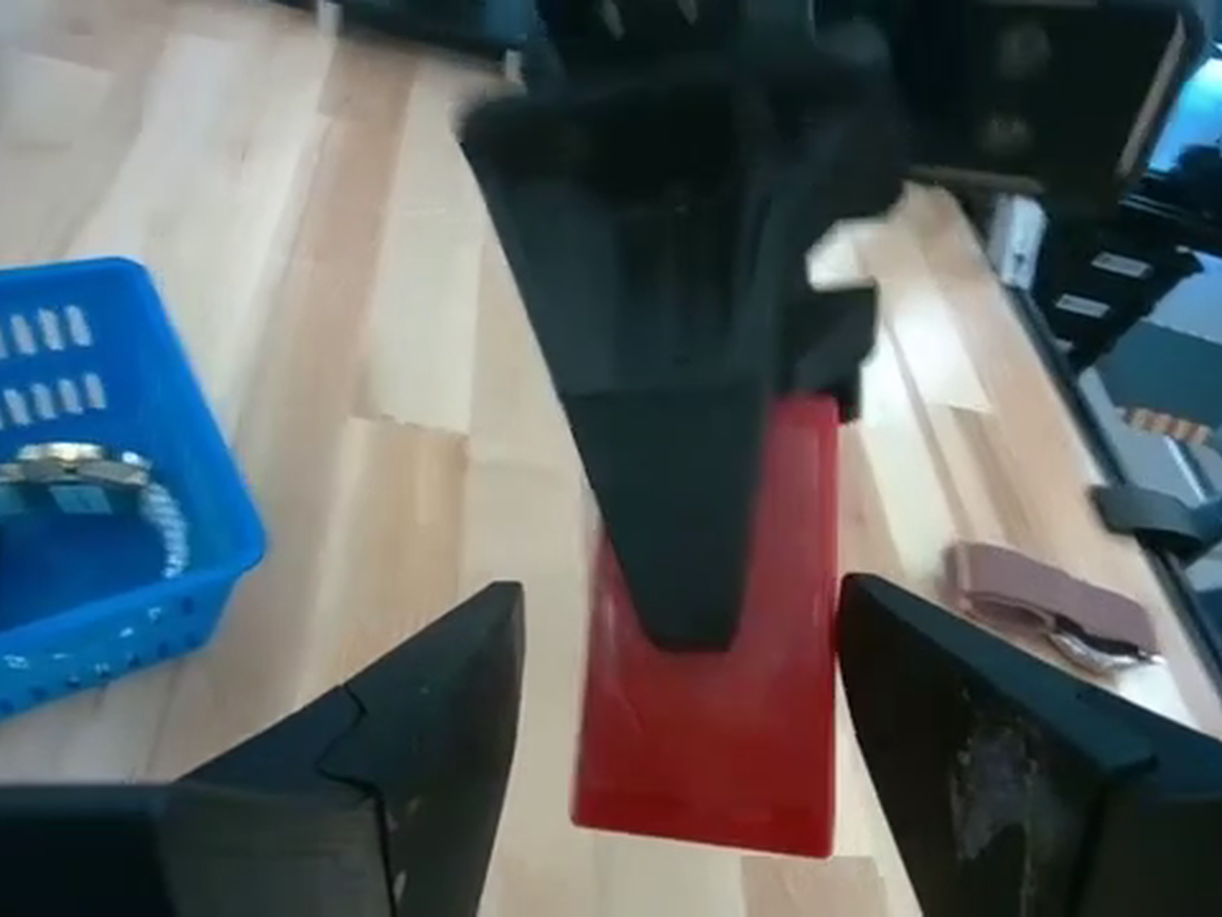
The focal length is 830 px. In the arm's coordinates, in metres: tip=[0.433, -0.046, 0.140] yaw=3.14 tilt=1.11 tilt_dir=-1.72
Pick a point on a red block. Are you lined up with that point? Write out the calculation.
Red block: at (706, 724)
Spot straight below the gripper: (689, 610)
Error right in the image: about 0.005 m
Error up in the image: about -0.012 m
Image right, in the arm's axes = (cos(yaw), sin(yaw)) = (cos(3.14), sin(3.14)) = (-1.000, 0.002)
Image up, in the arm's axes = (-sin(yaw), cos(yaw)) = (-0.002, -1.000)
Move = error right * image right + error up * image up = 0.005 * (-1.000, 0.002) + (-0.012) * (-0.002, -1.000) = (-0.005, 0.012) m
New position = tip + move = (0.433, -0.046) + (-0.005, 0.012) = (0.428, -0.034) m
Distance to move = sqrt((-0.005)^2 + 0.012^2) = 0.013 m
Lined up (within 0.02 m)? 0.013 < 0.02, so yes
